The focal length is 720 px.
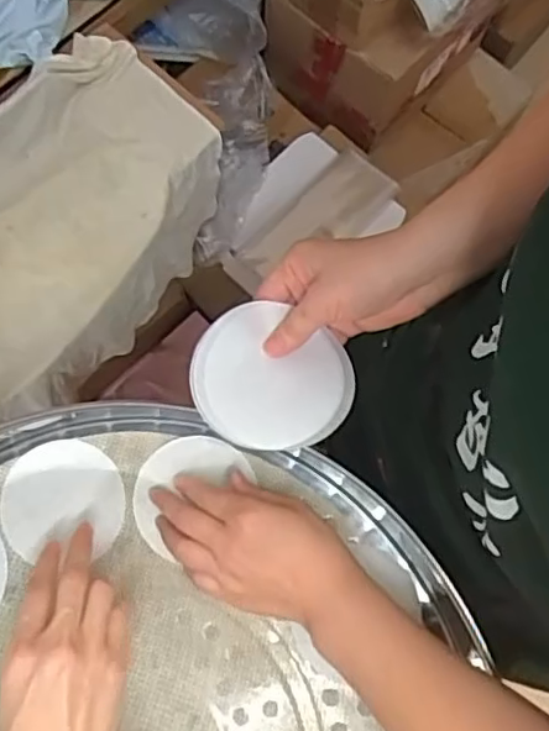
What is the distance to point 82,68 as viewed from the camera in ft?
2.815

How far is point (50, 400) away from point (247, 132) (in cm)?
55.6

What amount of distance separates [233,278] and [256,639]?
74.0cm

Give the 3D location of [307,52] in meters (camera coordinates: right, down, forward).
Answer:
(0.055, -0.519, 1.151)

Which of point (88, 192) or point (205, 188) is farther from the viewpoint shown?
point (205, 188)

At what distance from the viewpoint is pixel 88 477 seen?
0.578 m

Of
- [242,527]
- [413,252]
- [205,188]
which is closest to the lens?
[413,252]

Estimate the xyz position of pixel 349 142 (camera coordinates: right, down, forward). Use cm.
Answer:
(13.6, -40.7, 128.4)

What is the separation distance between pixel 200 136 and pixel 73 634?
640 millimetres

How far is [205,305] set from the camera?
120.3cm

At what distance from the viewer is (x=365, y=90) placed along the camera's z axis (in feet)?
3.728

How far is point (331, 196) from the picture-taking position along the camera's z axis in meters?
1.251

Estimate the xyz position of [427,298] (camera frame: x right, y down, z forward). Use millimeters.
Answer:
(96, -43, 453)

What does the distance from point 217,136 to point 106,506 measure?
0.536 m

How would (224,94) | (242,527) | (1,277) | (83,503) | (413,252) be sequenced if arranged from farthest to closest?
(224,94), (1,277), (83,503), (242,527), (413,252)

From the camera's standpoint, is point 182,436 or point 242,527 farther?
point 182,436

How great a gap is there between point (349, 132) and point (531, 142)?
2.963 ft

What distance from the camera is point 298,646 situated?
56.1cm

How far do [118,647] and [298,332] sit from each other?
0.235m

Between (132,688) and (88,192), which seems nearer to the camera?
(132,688)

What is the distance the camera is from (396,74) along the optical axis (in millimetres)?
1079

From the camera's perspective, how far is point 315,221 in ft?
4.111

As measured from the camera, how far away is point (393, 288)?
0.440 metres
